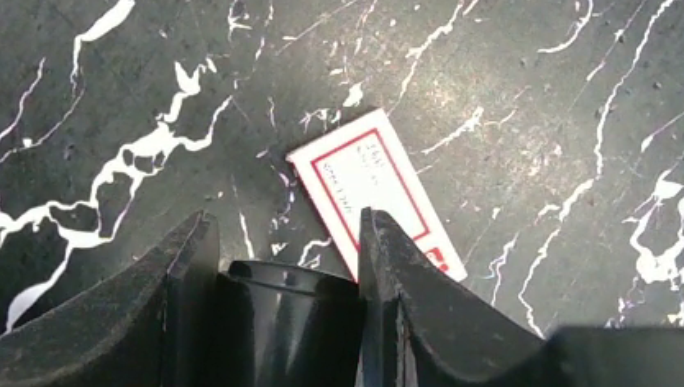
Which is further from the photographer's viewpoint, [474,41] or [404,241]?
[474,41]

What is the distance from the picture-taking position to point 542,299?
0.28 metres

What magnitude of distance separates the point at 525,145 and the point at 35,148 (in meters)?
0.18

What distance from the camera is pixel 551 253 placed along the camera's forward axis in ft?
0.91

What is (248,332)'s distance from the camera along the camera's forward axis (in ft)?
0.43

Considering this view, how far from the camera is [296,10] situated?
260 mm

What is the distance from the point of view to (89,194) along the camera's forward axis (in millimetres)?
266

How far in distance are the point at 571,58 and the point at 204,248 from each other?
0.19m

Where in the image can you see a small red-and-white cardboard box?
[379, 192]

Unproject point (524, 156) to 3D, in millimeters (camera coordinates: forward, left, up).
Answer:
(271, -69, 14)

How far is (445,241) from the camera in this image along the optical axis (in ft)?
0.85

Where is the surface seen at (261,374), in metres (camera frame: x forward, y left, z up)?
(0.131, 0.015, -0.033)

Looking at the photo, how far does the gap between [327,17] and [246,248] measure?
9.2 cm

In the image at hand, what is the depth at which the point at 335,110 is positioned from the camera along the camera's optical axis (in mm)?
265

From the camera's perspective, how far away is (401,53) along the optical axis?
26.4 cm

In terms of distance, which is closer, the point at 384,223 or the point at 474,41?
the point at 384,223

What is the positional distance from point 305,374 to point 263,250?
5.55 inches

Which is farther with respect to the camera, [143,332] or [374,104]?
[374,104]
